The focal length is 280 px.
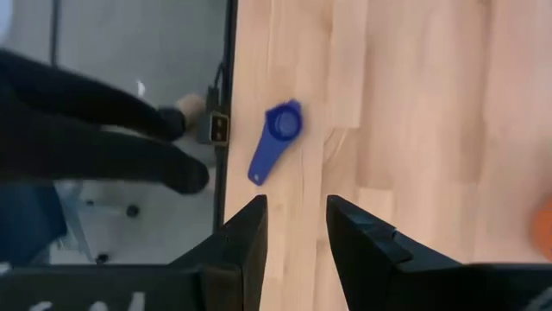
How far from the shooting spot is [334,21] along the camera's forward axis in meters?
0.386

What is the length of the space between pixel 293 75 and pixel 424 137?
19.4 cm

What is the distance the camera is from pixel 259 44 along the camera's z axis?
1.397 feet

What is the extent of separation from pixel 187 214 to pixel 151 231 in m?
0.273

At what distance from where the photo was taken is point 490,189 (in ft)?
1.047

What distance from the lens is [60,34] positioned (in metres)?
1.823

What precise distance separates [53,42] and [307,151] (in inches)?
87.77

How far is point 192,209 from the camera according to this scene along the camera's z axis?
4.870ft

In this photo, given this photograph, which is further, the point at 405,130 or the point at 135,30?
the point at 135,30

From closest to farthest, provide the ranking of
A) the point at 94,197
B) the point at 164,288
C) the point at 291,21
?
the point at 164,288, the point at 291,21, the point at 94,197

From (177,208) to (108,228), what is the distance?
0.542 meters

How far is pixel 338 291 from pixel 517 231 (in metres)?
0.221

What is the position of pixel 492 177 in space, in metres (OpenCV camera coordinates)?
(0.254, 0.023, 0.318)

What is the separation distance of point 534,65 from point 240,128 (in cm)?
36.9

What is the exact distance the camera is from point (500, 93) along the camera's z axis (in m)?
0.317

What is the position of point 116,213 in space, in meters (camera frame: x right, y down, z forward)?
(-0.915, 0.329, 1.619)

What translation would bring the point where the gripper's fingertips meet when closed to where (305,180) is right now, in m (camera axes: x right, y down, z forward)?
(0.036, 0.014, 0.288)

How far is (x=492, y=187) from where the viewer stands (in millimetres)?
319

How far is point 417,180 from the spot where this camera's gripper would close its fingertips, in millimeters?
292

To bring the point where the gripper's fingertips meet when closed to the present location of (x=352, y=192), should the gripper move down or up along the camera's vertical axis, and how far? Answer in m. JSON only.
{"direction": "down", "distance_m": 0.028}

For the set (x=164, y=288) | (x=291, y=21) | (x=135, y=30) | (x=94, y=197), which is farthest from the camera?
(x=94, y=197)

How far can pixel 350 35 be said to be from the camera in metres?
0.378

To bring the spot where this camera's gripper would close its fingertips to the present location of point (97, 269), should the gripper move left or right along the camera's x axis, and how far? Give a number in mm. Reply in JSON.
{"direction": "left", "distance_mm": 33}

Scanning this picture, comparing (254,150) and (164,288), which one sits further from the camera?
(254,150)

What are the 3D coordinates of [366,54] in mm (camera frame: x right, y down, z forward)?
(125, -136, 370)

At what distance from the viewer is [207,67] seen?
4.650ft

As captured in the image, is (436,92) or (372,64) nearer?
(436,92)
